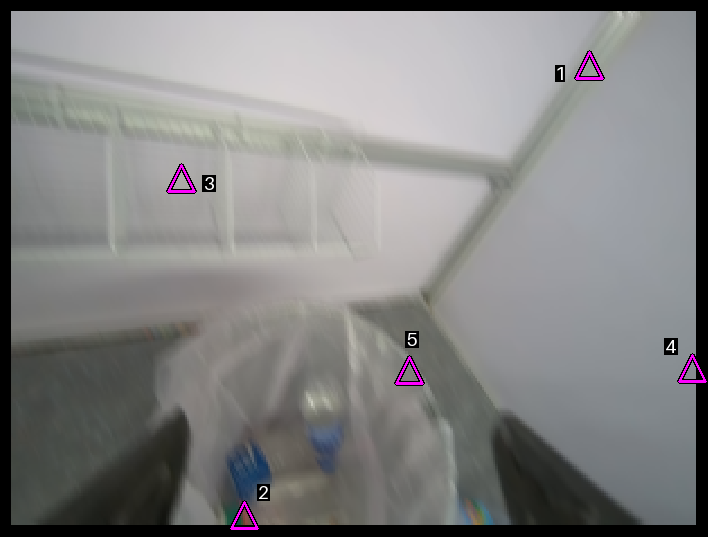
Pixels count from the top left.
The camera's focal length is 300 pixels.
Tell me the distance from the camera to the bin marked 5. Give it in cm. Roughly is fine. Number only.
36
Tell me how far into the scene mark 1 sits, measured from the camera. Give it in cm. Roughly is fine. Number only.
60
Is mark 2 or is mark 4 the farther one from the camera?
mark 4
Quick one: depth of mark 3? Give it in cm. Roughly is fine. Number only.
44
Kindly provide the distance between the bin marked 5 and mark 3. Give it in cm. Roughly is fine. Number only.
41
